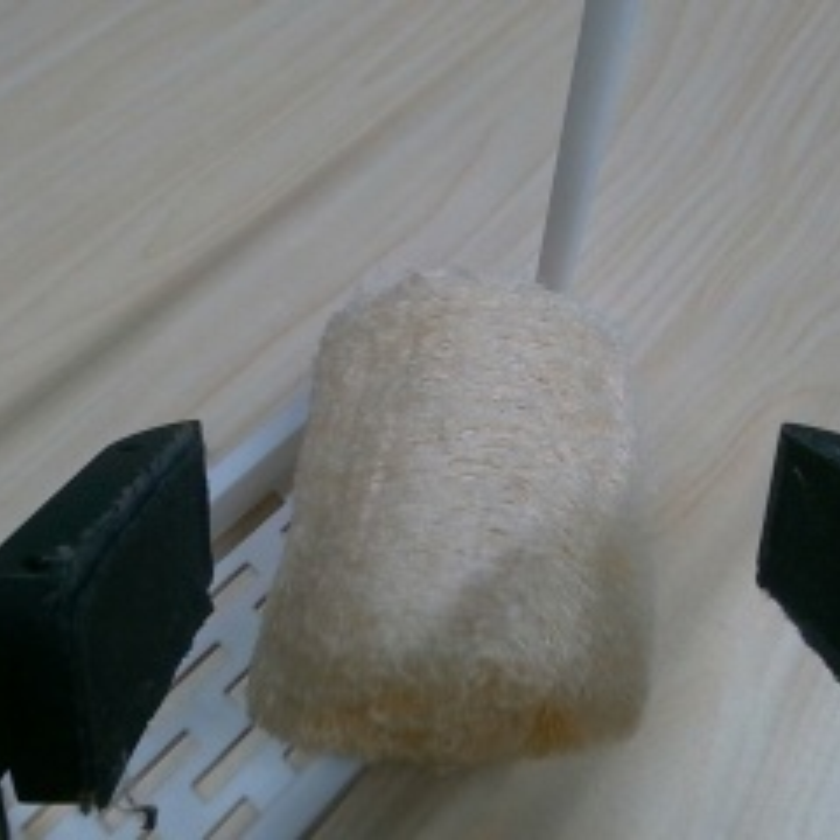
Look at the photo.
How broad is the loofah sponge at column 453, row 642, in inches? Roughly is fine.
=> Somewhere near 2 in.
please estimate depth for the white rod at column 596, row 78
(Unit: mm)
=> It's 120 mm away.
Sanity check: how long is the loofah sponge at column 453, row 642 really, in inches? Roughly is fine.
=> I'd put the loofah sponge at column 453, row 642 at 3 in.
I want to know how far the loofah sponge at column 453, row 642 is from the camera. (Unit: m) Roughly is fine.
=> It's roughly 0.10 m from the lens.
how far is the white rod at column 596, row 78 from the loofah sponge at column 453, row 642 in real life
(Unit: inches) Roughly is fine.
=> About 4 in apart.
